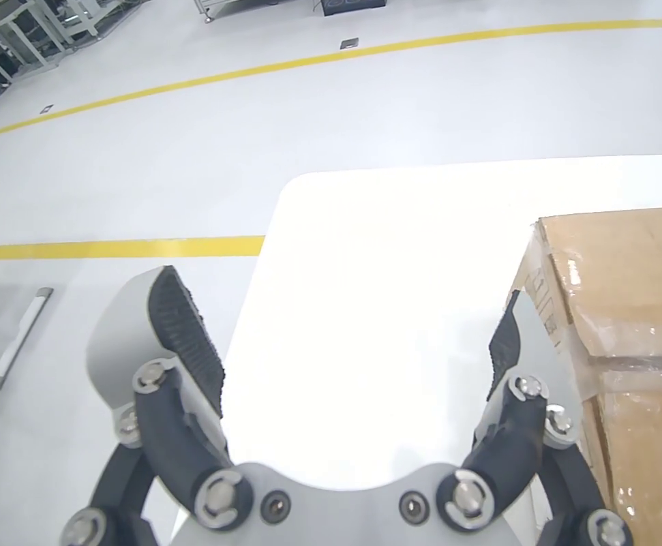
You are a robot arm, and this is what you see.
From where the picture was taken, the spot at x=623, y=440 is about 6 inches away.
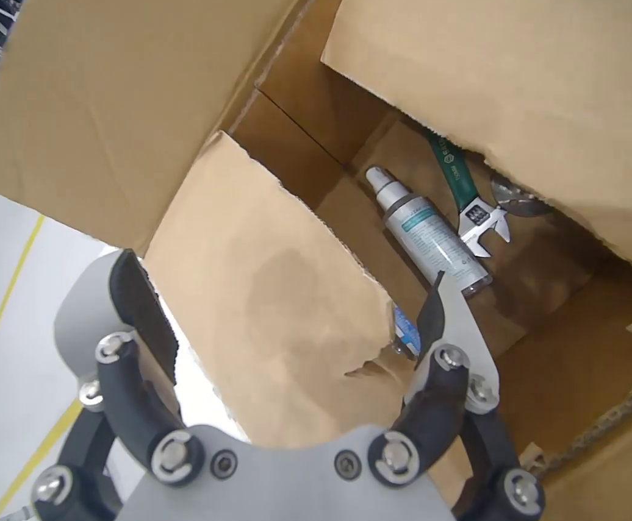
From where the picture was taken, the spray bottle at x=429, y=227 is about 10 inches away.
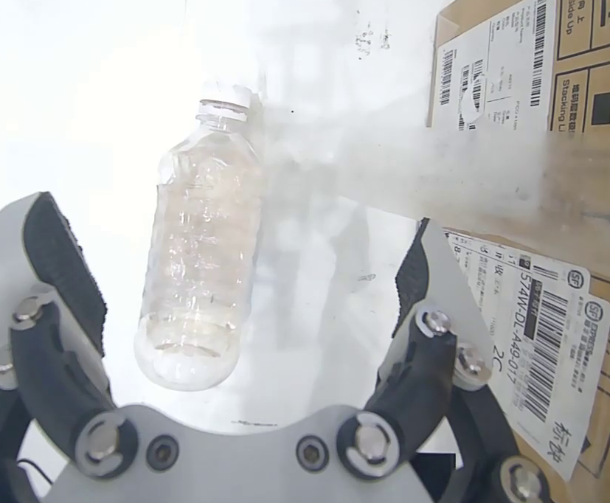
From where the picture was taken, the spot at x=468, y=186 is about 8 inches away.
